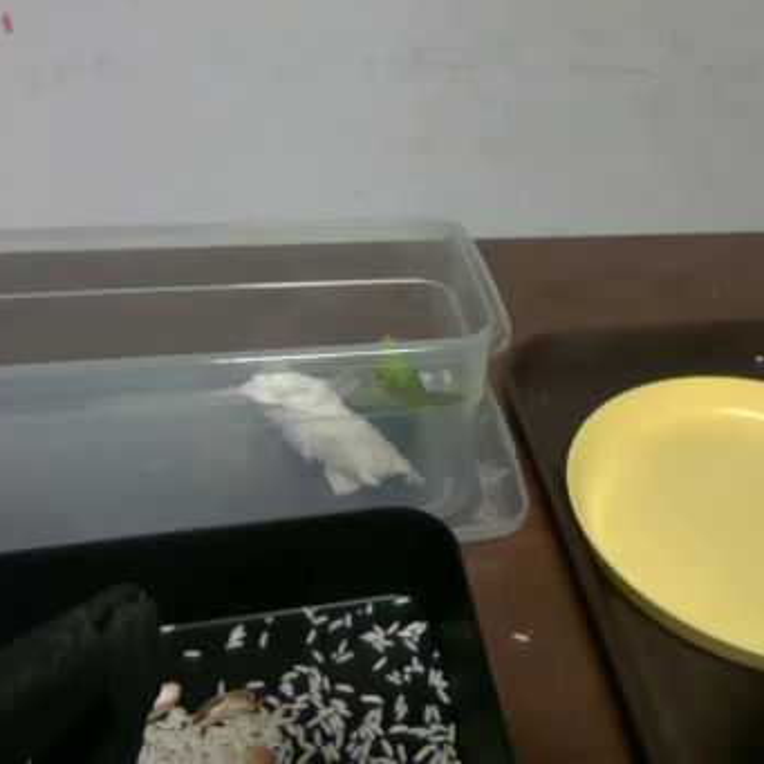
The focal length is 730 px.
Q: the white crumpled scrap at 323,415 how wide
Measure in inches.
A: 1.1 in
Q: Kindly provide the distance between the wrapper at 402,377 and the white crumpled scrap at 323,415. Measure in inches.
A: 1.3 in
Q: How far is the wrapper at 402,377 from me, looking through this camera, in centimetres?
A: 28.1 cm
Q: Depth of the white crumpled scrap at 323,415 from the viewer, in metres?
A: 0.283 m
